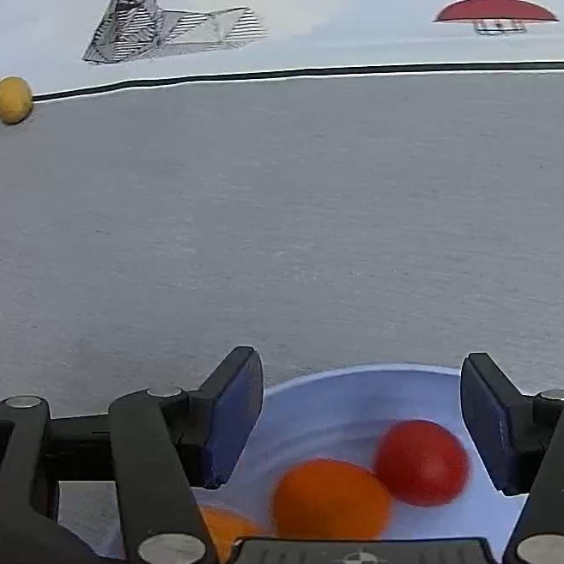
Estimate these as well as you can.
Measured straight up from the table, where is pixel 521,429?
5.5 inches

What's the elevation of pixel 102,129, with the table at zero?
0.0 inches

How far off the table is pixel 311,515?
1.2 inches

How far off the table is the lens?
9.3 inches

